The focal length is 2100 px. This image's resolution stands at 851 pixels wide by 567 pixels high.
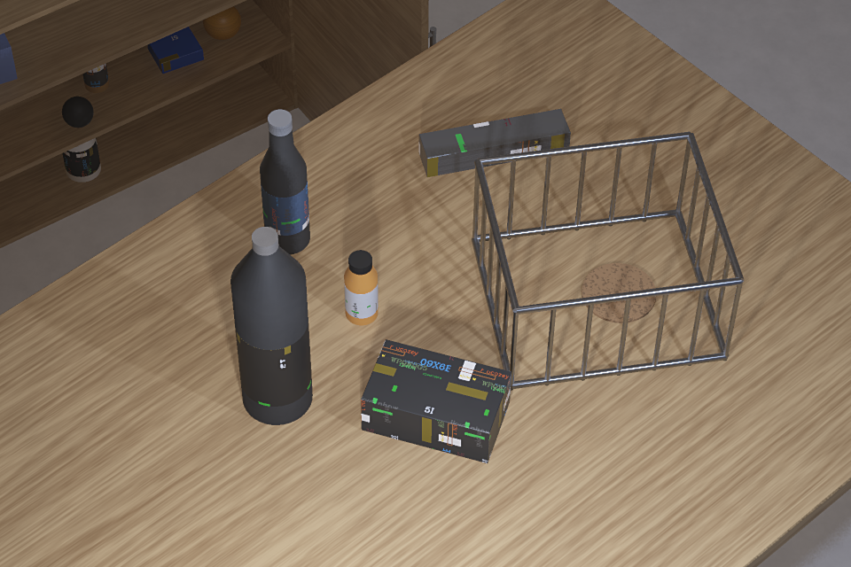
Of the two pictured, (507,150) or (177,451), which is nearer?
(177,451)

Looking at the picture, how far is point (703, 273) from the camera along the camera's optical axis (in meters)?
2.76

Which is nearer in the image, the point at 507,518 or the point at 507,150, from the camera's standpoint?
the point at 507,518

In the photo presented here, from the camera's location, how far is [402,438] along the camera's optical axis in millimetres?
2579

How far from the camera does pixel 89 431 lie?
8.501 feet

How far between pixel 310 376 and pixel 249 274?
0.22 m

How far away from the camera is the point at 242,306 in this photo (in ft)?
7.98

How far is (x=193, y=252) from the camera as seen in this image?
2.77m

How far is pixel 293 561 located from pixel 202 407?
0.25 meters

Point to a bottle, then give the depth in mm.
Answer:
(272, 331), 2451 mm

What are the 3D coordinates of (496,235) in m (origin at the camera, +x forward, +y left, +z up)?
(2.580, -0.088, 0.059)

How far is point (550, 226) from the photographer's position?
9.153ft

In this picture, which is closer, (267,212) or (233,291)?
(233,291)

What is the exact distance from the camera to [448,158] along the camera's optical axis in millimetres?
2837

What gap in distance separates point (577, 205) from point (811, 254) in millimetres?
318

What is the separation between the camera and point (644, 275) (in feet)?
9.01

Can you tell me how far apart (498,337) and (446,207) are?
238mm

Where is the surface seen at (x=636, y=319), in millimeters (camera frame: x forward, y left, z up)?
(2705, -273, -46)
